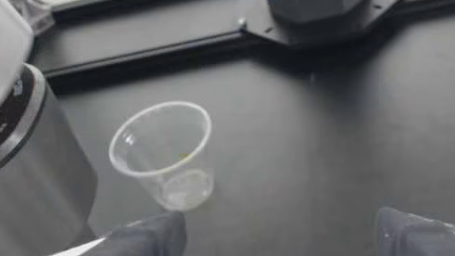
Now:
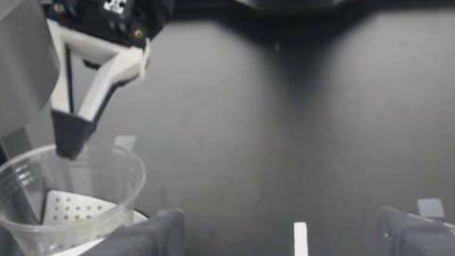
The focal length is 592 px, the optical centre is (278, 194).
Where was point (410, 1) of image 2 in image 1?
[442, 8]
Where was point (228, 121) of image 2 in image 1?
[272, 164]
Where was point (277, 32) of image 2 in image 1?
[311, 62]
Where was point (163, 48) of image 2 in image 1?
[202, 95]
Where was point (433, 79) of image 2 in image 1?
out of view
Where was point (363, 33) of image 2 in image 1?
[397, 51]
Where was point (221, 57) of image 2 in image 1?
[259, 96]
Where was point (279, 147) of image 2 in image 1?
[324, 186]
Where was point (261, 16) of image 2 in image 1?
[293, 48]
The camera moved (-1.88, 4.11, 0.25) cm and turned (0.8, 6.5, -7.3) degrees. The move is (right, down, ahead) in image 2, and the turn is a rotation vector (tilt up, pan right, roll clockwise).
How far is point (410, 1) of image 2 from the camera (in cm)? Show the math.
Match in image 1: (442, 8)
Lens distortion: small
With the camera's turn undone = (442, 8) rotated by (-0.8, -6.5, 7.3) degrees = (392, 39)
Parallax in y = 39 - 1 = 38 px
Pixels from centre = 39 - 194 = -155 px
Depth = (focal length × move down - pixels from centre × move ahead) / parallax = (592 × 4.11 - (-155) × 0.25) / 38 = (2433.12 - (-38.75)) / 38 = 2471.87 / 38 = 65.0 cm
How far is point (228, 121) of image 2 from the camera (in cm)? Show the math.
Match in image 1: (272, 164)
Lens distortion: small
With the camera's turn undone = (272, 164) rotated by (-0.8, -6.5, 7.3) degrees = (208, 167)
Parallax in y = 167 - 121 = 46 px
Pixels from centre = 167 - 194 = -27 px
Depth = (focal length × move down - pixels from centre × move ahead) / parallax = (592 × 4.11 - (-27) × 0.25) / 46 = (2433.12 - (-6.75)) / 46 = 2439.87 / 46 = 53.0 cm
